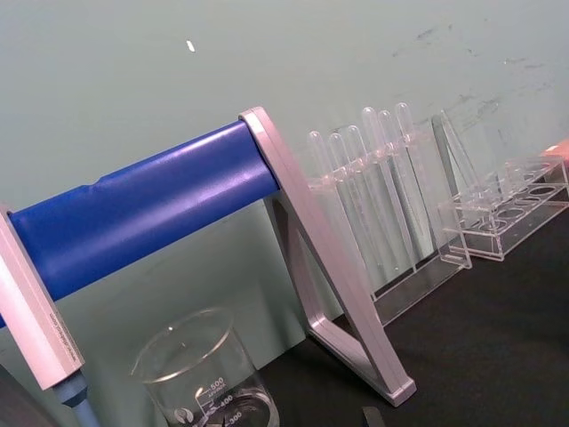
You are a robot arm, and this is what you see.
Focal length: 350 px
The z-distance from the camera to the point at (x=104, y=218) is 269 mm.
The estimated depth of the point at (x=537, y=225) from the camera is 545 mm.
From the lens, the point at (x=320, y=109) is about 526 mm away.
Of the pair the point at (x=346, y=310) and the point at (x=371, y=260), the one farther out is the point at (x=371, y=260).
The distance from the camera to the point at (x=28, y=409) is 284 mm.
Along the camera's viewing axis, the point at (x=433, y=240) is 584 mm out.
